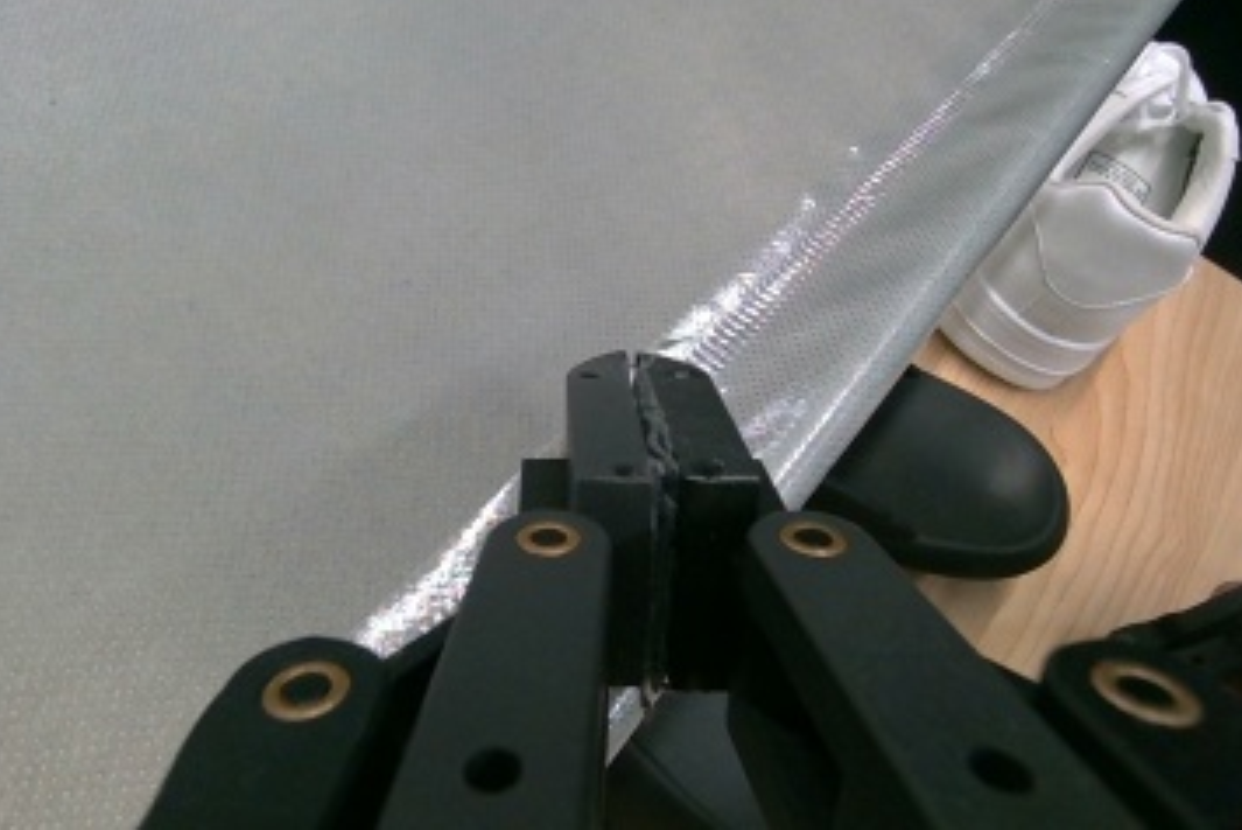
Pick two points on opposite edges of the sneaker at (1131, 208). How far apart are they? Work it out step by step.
Actual span ≈ 16.3 cm
Opposite edges: (1002, 378), (1213, 102)
Span in pixels = √((1213 - 1002)² + (378 - 102)²) = 347 px
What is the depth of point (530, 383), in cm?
12.8
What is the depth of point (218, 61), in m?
0.15
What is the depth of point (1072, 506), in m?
0.36
